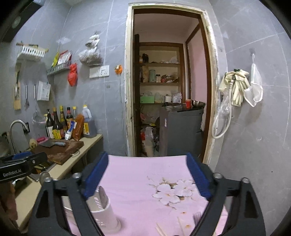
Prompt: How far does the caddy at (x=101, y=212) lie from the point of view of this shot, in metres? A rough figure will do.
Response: Estimated at 0.14 metres.

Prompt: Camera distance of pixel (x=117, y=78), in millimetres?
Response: Depth: 767 millimetres.

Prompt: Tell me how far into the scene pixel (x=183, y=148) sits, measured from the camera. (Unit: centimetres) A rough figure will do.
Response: 129 centimetres, roughly.

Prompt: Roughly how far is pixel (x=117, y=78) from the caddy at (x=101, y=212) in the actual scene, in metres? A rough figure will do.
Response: Somewhere around 0.81 metres.

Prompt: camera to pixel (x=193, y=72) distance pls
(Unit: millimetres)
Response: Somewhere near 1547 millimetres.

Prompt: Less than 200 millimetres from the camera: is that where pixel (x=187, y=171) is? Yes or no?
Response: no

